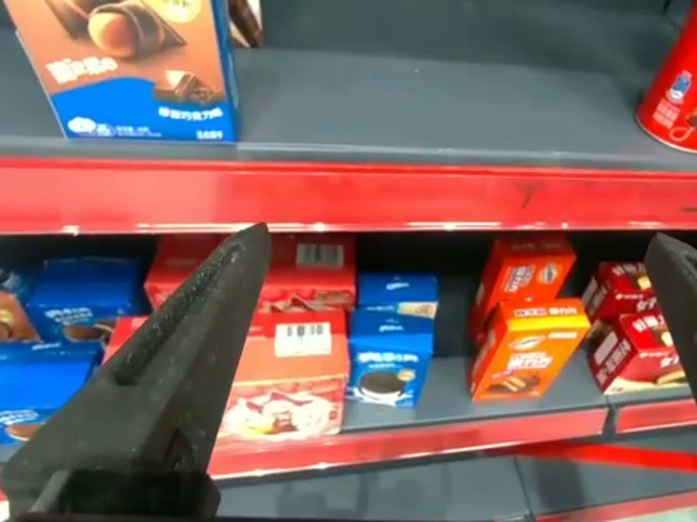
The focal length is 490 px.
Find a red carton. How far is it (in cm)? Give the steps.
Location: (530, 261)
Endpoints: (476, 297), (568, 242)
Size in the image = sqrt((568 - 476)**2 + (297 - 242)**2) = 107 px
Physical size ~ 14.7 cm
Distance from the camera = focal length * physical size / size in the image = 490 * 14.7 / 107 = 67.3 cm
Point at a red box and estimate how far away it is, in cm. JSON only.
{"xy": [635, 361], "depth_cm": 64.4}
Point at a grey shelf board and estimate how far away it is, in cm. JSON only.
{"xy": [497, 82], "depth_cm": 37.9}
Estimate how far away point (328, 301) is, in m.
0.586
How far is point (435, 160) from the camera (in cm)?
30.5
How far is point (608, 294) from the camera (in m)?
0.697
